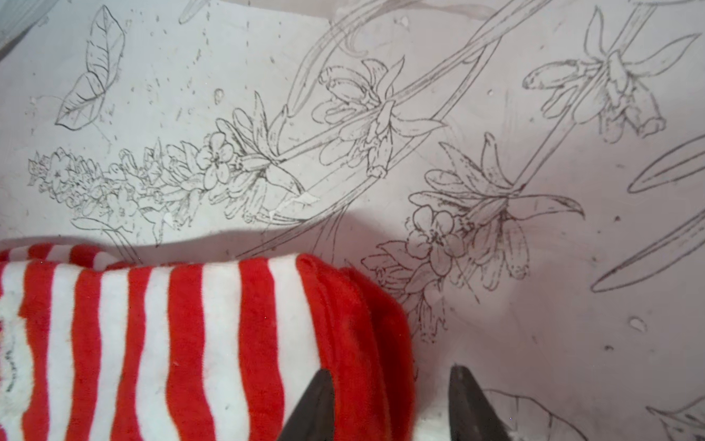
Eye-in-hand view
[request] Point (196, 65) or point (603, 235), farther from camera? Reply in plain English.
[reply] Comparing how far point (196, 65) and point (603, 235) are from the camera, the farther is point (196, 65).
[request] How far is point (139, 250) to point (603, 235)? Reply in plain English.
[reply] A string stretched from point (139, 250) to point (603, 235) would measure 193 mm.
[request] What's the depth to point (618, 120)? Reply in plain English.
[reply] Measured from the camera, point (618, 120) is 97 mm away.
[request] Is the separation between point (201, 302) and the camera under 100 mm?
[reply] No
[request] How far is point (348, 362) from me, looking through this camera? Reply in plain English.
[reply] The camera is separated from point (348, 362) by 115 mm.
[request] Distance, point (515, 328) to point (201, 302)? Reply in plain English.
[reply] Measured in 3D, the distance from point (515, 328) to point (201, 302) is 113 mm.
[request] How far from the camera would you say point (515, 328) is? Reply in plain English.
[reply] The depth of point (515, 328) is 111 mm.
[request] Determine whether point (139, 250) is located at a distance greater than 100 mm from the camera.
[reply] Yes
